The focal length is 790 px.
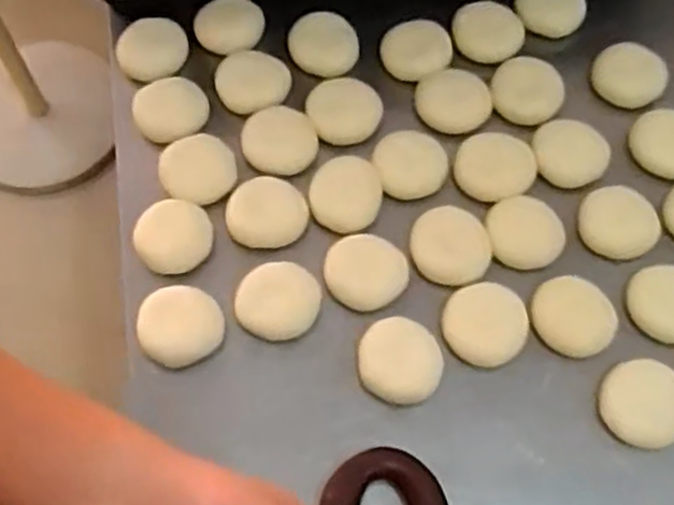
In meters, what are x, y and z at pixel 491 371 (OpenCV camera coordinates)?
(0.120, 0.092, 0.613)

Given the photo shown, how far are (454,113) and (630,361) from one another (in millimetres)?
259

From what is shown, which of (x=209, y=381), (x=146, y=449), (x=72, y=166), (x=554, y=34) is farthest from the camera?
(x=72, y=166)

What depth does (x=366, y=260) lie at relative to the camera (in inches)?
24.67

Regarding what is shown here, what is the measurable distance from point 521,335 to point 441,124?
0.686 feet

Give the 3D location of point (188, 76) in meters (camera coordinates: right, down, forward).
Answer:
(-0.136, -0.161, 0.719)

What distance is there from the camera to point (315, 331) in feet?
2.051

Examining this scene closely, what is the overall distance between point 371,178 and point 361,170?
0.037 ft

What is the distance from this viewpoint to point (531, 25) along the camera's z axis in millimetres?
750

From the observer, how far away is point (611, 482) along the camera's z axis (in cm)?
58.2

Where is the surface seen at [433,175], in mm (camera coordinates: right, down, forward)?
(82, -66, 675)

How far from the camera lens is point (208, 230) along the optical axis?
25.65 inches

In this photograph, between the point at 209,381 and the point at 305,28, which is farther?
the point at 305,28

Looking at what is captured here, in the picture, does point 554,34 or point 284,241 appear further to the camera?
point 554,34

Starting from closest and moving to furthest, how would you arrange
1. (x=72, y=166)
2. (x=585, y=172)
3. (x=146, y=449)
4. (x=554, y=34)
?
(x=146, y=449) → (x=585, y=172) → (x=554, y=34) → (x=72, y=166)

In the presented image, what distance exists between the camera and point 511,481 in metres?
0.586

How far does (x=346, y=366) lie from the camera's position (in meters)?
0.613

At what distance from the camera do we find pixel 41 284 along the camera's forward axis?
5.409 ft

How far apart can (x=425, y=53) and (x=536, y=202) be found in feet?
0.566

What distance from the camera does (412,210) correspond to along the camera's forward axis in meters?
0.668

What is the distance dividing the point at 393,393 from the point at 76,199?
117.5cm

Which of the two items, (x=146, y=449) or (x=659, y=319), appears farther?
(x=659, y=319)

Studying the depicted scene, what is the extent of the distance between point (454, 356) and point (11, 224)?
1.273m
